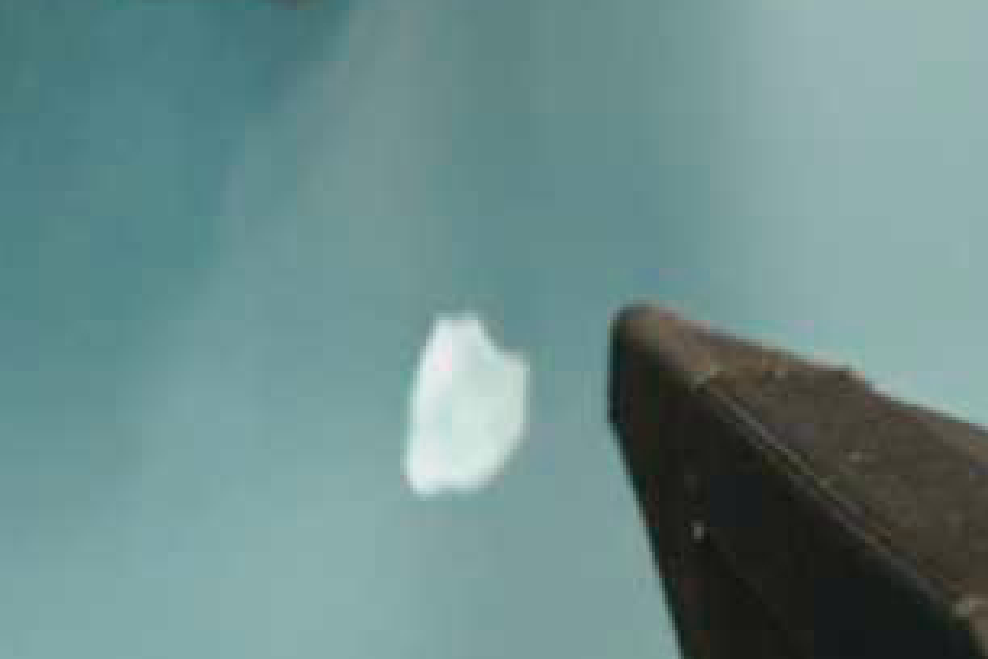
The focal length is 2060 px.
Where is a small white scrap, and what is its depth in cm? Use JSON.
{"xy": [466, 405], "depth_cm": 21.0}
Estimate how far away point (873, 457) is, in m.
0.122
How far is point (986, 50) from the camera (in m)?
0.214
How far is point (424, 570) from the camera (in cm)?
20.7
